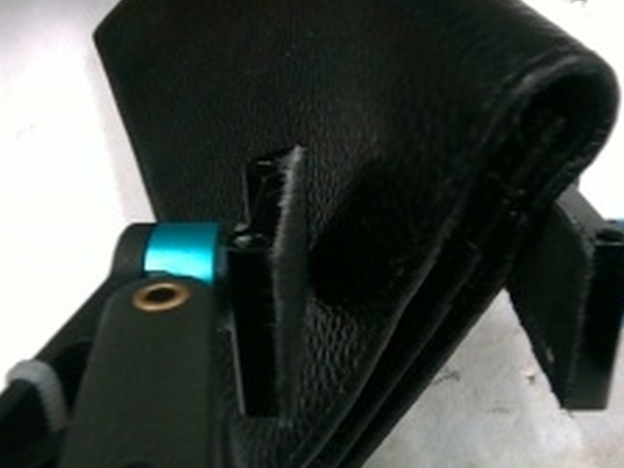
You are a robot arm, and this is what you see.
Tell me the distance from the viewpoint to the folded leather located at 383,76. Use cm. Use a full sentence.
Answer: In camera coordinates, the folded leather located at 383,76 has a depth of 9.8 centimeters.
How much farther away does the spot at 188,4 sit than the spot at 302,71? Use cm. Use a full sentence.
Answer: The front-to-back separation from the spot at 302,71 back to the spot at 188,4 is 5.4 centimeters.
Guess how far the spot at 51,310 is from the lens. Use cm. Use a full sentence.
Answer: The z-distance from the camera to the spot at 51,310 is 17.3 centimeters.
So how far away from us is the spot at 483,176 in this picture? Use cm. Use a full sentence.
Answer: The range from the camera to the spot at 483,176 is 8.5 centimeters.
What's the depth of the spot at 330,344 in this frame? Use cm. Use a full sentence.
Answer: The spot at 330,344 lies at roughly 9.8 centimeters from the camera.
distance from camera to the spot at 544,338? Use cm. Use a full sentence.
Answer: The spot at 544,338 is at a depth of 8.9 centimeters.
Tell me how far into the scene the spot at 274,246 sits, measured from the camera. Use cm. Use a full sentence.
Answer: From the viewpoint of this photo, the spot at 274,246 is 7.9 centimeters away.
